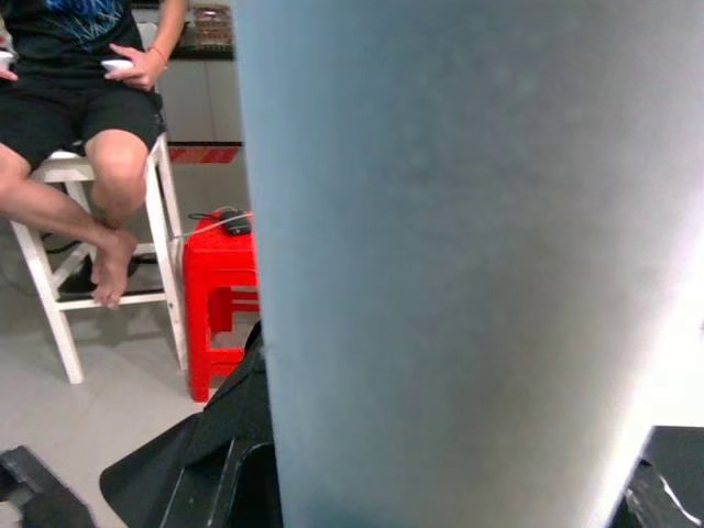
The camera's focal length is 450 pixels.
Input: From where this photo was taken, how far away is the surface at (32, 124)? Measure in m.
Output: 0.915 m
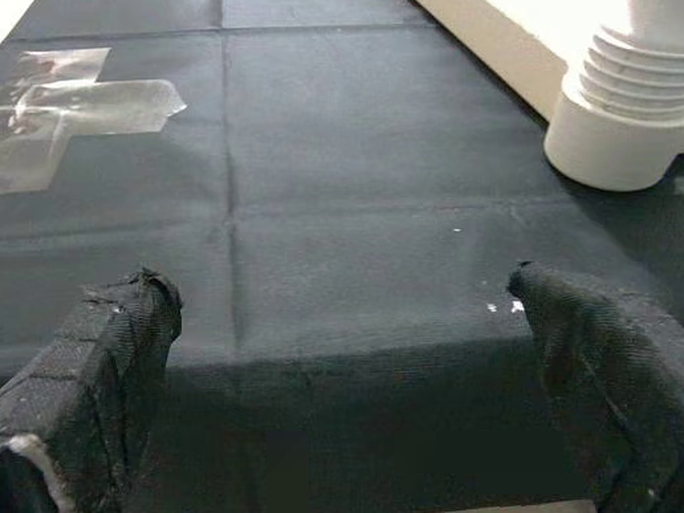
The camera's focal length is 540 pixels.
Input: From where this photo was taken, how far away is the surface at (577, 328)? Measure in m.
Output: 0.085 m
